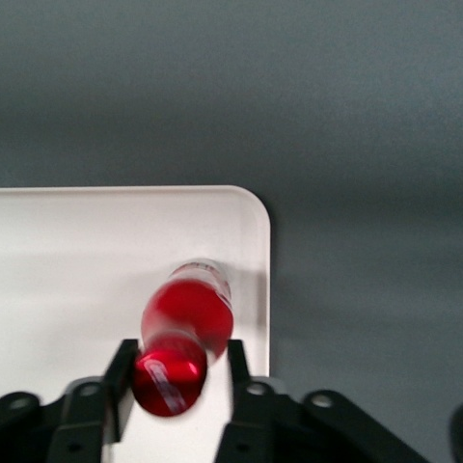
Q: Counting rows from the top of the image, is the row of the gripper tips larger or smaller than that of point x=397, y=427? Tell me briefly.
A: The row number is smaller for the gripper tips.
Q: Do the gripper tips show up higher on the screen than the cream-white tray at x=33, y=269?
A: No.
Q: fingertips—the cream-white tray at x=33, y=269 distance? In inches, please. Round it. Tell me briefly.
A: approx 9 inches
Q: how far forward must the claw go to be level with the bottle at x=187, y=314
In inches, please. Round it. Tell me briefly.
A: About 1 inch.
